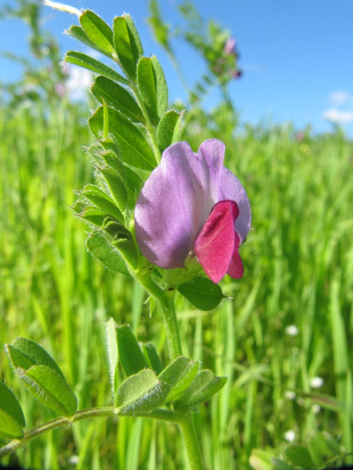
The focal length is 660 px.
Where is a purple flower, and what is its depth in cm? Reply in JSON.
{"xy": [193, 211], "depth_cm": 9.9}
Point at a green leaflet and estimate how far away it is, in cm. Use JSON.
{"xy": [42, 376], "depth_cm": 9.3}
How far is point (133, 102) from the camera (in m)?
0.116
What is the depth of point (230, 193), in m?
0.101
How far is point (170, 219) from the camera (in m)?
0.097
